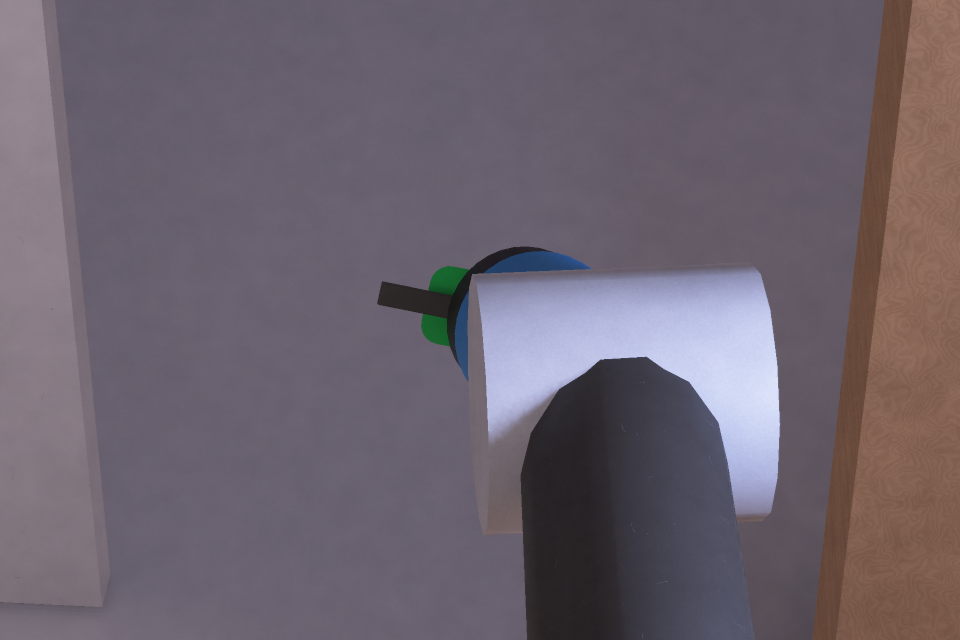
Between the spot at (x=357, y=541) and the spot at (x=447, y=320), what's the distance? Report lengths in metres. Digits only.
1.465
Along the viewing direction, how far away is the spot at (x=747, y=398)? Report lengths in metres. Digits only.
0.924
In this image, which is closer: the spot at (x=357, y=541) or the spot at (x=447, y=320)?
spot at (x=447, y=320)
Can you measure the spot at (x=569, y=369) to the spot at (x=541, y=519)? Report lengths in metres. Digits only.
0.068
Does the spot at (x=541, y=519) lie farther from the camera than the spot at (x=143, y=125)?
Nope.
